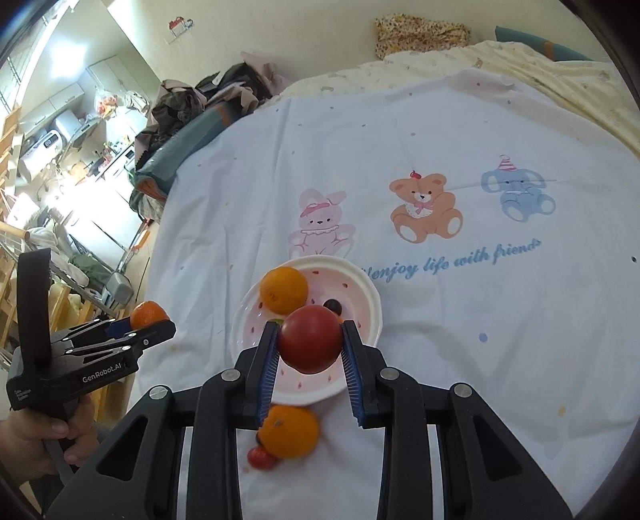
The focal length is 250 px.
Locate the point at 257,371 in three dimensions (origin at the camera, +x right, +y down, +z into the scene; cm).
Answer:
(-1.8, 3.6, 7.9)

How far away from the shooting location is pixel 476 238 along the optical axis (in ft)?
0.844

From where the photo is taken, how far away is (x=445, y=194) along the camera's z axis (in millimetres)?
312

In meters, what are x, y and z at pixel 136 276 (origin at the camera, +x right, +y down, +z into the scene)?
(-1.481, 0.087, 1.724)

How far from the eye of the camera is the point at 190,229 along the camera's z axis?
48.7cm

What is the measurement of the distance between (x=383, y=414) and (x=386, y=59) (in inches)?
46.39

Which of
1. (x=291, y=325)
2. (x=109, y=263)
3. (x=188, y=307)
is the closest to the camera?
(x=291, y=325)

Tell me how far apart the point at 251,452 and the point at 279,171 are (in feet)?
1.615

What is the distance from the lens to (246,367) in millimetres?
84

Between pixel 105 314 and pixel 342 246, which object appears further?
pixel 105 314

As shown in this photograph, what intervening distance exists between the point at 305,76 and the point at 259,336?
4.816 feet

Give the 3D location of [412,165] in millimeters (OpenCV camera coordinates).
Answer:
(173, -171, 370)

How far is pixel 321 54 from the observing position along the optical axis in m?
1.035

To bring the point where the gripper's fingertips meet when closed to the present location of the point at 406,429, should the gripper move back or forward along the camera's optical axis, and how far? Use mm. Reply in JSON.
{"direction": "back", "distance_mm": 80}

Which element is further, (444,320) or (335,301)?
(335,301)

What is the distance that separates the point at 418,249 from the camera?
289 millimetres

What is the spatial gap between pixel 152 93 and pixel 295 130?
9.886 ft

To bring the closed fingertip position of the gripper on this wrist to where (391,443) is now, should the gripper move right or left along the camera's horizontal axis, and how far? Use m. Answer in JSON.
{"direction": "right", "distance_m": 0.019}

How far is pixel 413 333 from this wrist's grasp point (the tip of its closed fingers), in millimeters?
158

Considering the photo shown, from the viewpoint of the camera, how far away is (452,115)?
40.4 centimetres

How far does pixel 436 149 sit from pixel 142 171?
618mm

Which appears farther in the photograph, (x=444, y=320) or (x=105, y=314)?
(x=105, y=314)

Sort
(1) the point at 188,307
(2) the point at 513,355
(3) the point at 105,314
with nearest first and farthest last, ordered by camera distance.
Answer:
1. (2) the point at 513,355
2. (1) the point at 188,307
3. (3) the point at 105,314

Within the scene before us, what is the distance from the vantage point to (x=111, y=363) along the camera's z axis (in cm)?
11.5

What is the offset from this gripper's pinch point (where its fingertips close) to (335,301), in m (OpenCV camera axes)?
(0.029, 0.007, 0.168)

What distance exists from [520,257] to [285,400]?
31.7 cm

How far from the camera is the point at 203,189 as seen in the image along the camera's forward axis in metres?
0.516
